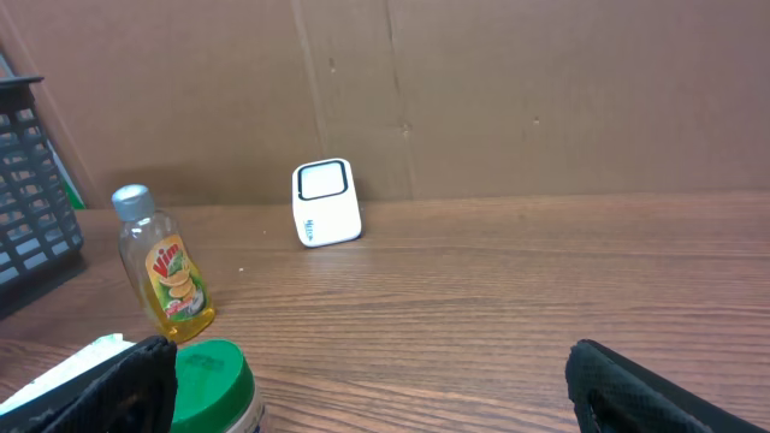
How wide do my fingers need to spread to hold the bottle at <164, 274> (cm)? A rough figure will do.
Approximately 6 centimetres
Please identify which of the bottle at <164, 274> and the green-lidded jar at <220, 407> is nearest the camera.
The green-lidded jar
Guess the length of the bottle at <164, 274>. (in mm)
Approximately 165 millimetres
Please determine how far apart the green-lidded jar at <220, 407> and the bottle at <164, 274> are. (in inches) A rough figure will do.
Approximately 8 inches
